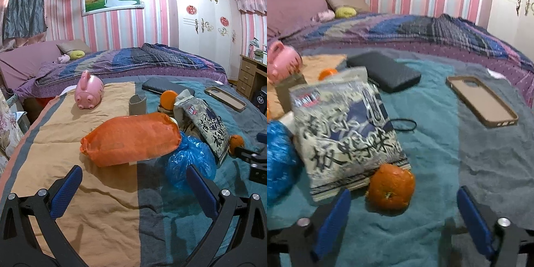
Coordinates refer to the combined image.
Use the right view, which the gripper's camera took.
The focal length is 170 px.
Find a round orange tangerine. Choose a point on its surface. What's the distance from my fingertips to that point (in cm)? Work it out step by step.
Where the fingertips would meet: pixel (404, 189), depth ≈ 12.9 cm
Round orange tangerine: pixel (391, 190), depth ≈ 12.7 cm
Ahead = object depth − fingertip depth = 12.7 − 12.9 = -0.2 cm
Right of the fingertips ≈ -1.0 cm
Down from the fingertips ≈ 0.1 cm
Total distance = √(ahead² + right² + down²) = √((-0.2)² + (-1.0)² + 0.1²) = 1.0 cm
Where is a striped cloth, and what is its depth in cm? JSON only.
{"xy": [424, 132], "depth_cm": 20.1}
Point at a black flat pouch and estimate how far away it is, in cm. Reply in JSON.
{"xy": [384, 71], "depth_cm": 28.9}
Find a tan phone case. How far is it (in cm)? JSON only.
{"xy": [481, 100], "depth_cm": 25.7}
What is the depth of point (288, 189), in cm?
13.3
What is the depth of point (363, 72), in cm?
19.6
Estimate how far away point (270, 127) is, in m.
0.131
